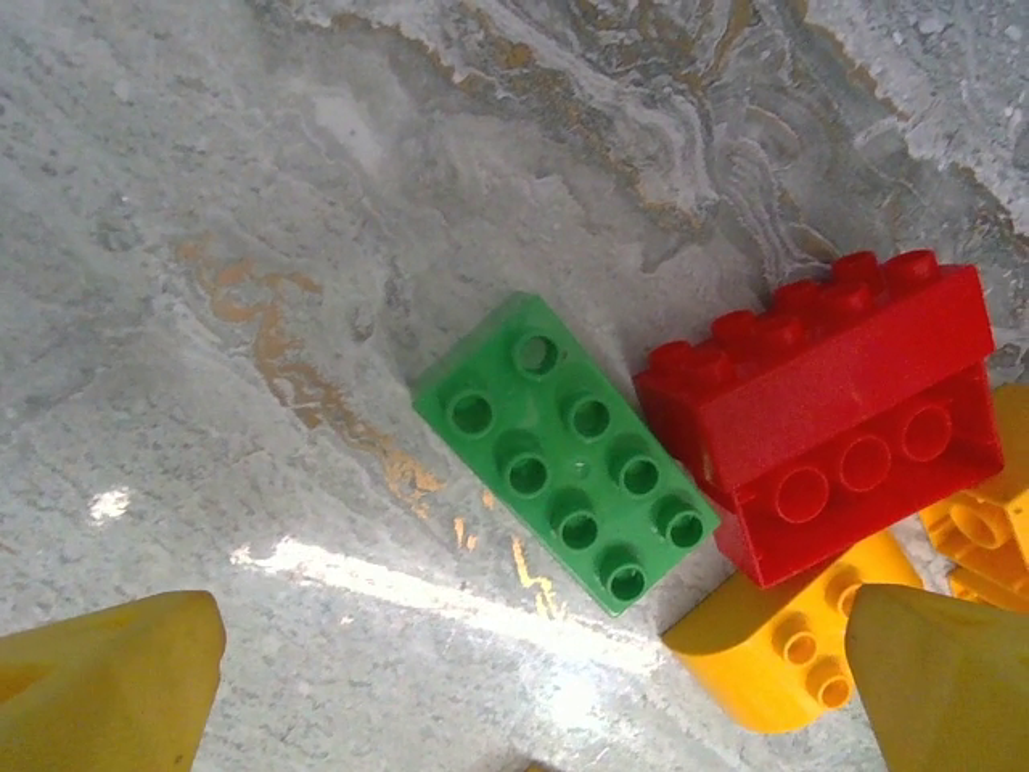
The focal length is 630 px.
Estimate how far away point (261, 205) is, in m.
0.122
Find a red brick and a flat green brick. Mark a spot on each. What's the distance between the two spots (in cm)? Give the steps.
Red brick: at (836, 410), depth: about 12.0 cm
Flat green brick: at (563, 451), depth: about 12.4 cm
Offset in the image plane: about 5.3 cm
Depth offset = 12.4 - 12.0 = 0.4 cm
Distance = sqrt(offset in the image plane^2 + depth offset^2) = sqrt(5.3^2 + 0.4^2) = 5.3 cm
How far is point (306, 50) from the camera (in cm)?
11.8
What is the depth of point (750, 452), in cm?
11.8
